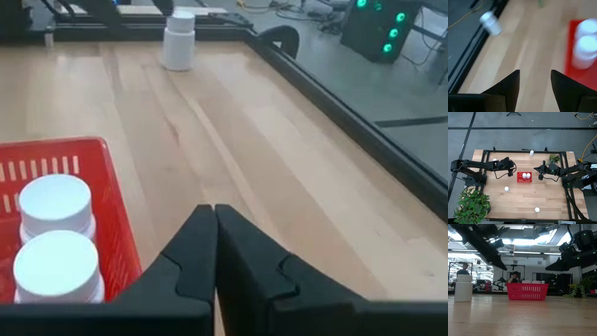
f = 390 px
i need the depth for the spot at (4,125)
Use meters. 0.35
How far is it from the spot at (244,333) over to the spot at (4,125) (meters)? 0.36
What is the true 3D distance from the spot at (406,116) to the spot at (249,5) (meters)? 1.82
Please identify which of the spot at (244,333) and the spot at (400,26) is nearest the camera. spot at (244,333)
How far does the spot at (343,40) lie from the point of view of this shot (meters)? 3.64
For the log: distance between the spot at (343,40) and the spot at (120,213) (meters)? 3.79
